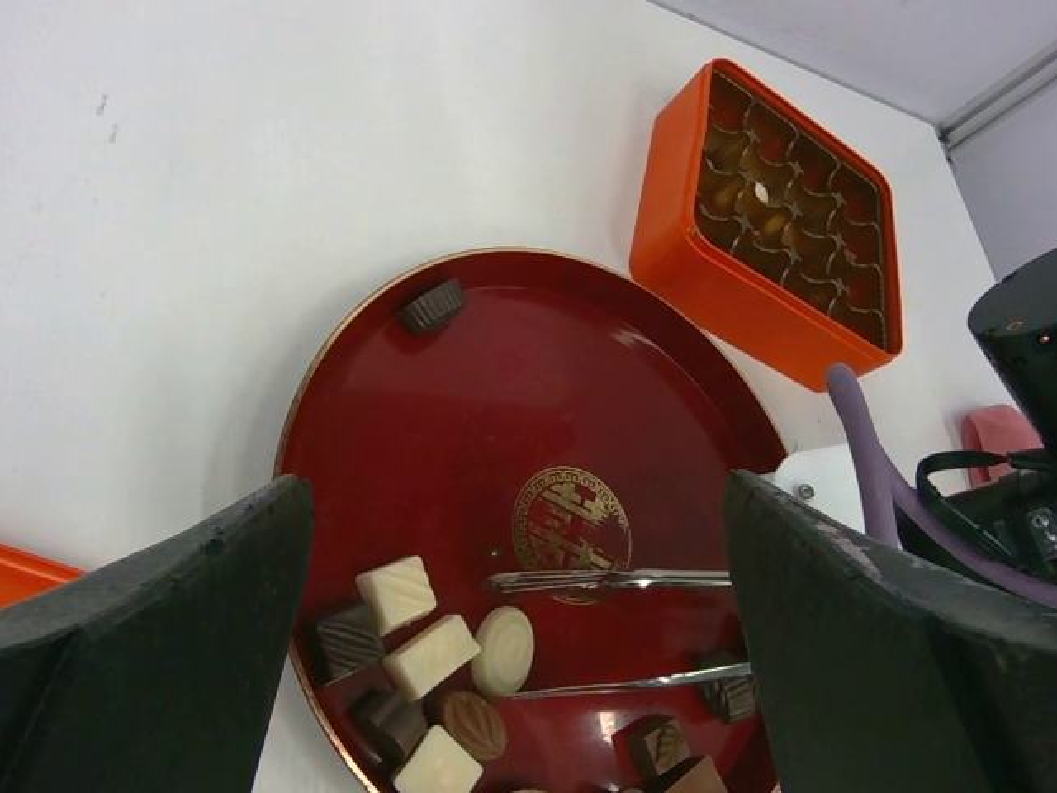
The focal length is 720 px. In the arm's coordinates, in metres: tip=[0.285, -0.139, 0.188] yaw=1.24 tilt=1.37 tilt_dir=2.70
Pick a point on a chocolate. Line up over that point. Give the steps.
Chocolate: pixel (471, 719)
Spot straight below the gripper: (327, 611)
Gap right in the picture ≈ 0.060 m
Gap up in the picture ≈ -0.037 m
Picture right, in the arm's axes = (cos(yaw), sin(yaw)) = (cos(1.24), sin(1.24)) = (0.325, 0.946)
Picture up, in the arm's axes = (-sin(yaw), cos(yaw)) = (-0.946, 0.325)
Move = gap right × picture right + gap up × picture up = 0.060 × (0.325, 0.946) + (-0.037) × (-0.946, 0.325) = (0.055, 0.045) m
Target = tip + move = (0.285, -0.139) + (0.055, 0.045) = (0.340, -0.094) m
Distance to move = √(0.055² + 0.045²) = 0.071 m
Already lined up (within 0.02 m)? 0.071 ≥ 0.02, so no
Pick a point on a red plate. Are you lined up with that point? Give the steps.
Red plate: pixel (568, 397)
Spot straight below the gripper: (327, 611)
Gap right in the picture ≈ 0.120 m
Gap up in the picture ≈ 0.125 m
Picture right, in the arm's axes = (cos(yaw), sin(yaw)) = (cos(1.24), sin(1.24)) = (0.325, 0.946)
Picture up, in the arm's axes = (-sin(yaw), cos(yaw)) = (-0.946, 0.325)
Move = gap right × picture right + gap up × picture up = 0.120 × (0.325, 0.946) + 0.125 × (-0.946, 0.325) = (-0.079, 0.154) m
Target = tip + move = (0.285, -0.139) + (-0.079, 0.154) = (0.206, 0.015) m
Distance to move = √((-0.079)² + 0.154²) = 0.173 m
Lined up (within 0.02 m)? 0.173 ≥ 0.02, so no
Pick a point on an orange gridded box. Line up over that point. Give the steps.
Orange gridded box: pixel (763, 248)
Spot straight below the gripper: (327, 611)
Gap right in the picture ≈ 0.253 m
Gap up in the picture ≈ 0.246 m
Picture right, in the arm's axes = (cos(yaw), sin(yaw)) = (cos(1.24), sin(1.24)) = (0.325, 0.946)
Picture up, in the arm's axes = (-sin(yaw), cos(yaw)) = (-0.946, 0.325)
Move = gap right × picture right + gap up × picture up = 0.253 × (0.325, 0.946) + 0.246 × (-0.946, 0.325) = (-0.150, 0.319) m
Target = tip + move = (0.285, -0.139) + (-0.150, 0.319) = (0.135, 0.180) m
Distance to move = √((-0.150)² + 0.319²) = 0.353 m
Already lined up (within 0.02 m)? 0.353 ≥ 0.02, so no
